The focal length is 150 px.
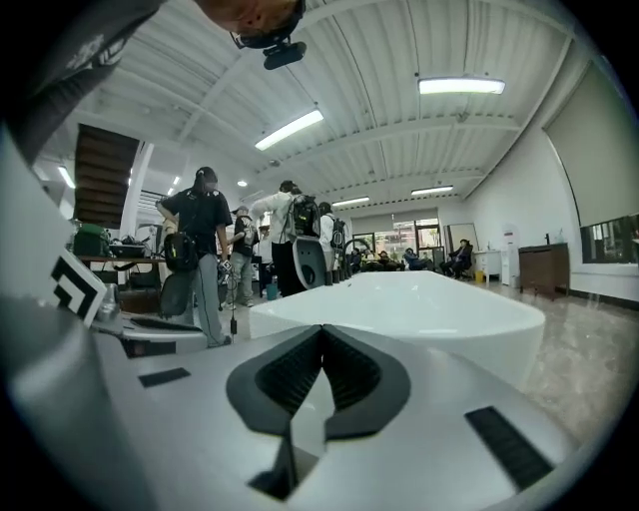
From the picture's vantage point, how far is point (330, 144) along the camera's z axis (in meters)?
2.456

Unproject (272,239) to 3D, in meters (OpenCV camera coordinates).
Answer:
(-0.428, -0.116, 1.278)

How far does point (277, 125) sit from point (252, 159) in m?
1.138

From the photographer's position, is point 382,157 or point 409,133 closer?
point 409,133

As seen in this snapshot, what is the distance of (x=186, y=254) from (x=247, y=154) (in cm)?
277.9

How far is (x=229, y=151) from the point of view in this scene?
2.468m

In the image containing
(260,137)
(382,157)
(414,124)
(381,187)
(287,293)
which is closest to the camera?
(287,293)

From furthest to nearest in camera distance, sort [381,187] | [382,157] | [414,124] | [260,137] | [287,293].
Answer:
[381,187], [382,157], [260,137], [414,124], [287,293]

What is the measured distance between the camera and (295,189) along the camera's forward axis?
1.385 metres

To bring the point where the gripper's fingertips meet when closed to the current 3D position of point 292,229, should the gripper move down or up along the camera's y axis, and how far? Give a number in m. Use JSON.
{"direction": "up", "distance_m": 0.236}

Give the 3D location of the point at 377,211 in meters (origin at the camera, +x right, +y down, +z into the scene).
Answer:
(1.843, -1.335, 4.612)

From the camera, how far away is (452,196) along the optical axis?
3.664 meters

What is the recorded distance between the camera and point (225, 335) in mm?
1063

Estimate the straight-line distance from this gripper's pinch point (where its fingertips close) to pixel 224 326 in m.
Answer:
1.929

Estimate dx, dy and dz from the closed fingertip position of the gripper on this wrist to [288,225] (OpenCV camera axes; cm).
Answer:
(-26.1, -27.4, 108.9)

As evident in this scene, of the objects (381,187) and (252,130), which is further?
(381,187)

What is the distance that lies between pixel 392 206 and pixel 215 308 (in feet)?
16.411

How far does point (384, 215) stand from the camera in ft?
14.655

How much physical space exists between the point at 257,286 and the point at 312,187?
3094 mm

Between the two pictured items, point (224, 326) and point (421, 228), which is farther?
point (421, 228)

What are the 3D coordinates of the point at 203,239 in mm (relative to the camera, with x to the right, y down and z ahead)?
(-904, -101, 982)

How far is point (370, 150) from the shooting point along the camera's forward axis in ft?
8.671

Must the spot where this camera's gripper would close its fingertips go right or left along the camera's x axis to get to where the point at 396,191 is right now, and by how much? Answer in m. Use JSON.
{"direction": "right", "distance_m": 2.233}

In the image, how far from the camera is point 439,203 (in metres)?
3.859

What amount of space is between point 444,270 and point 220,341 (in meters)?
5.394

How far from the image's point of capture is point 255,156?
2.751 meters

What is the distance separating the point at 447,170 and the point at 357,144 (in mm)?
2678
